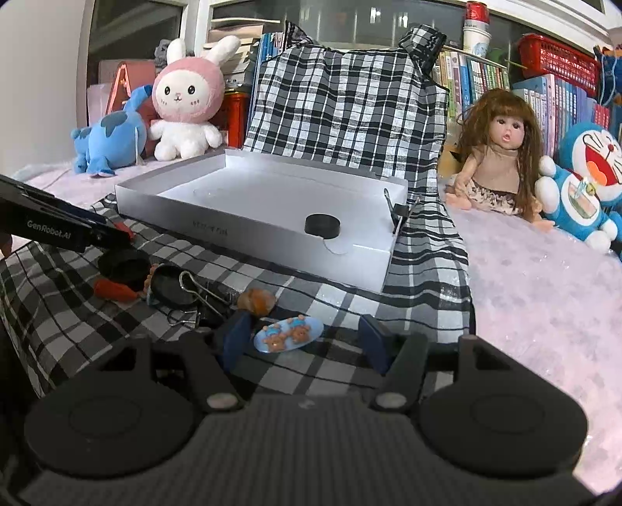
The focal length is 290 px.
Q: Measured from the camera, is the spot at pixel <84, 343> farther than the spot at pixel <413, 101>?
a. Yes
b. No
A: b.
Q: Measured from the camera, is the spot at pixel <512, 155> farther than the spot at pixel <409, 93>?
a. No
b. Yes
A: a.
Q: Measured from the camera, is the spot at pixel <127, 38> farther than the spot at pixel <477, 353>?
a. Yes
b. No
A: a.
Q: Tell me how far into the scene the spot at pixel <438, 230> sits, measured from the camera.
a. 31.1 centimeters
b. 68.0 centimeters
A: a.
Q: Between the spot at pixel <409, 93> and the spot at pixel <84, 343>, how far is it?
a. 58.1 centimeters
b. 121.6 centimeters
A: a.
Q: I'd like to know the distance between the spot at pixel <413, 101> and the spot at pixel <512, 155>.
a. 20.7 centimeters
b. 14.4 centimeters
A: a.
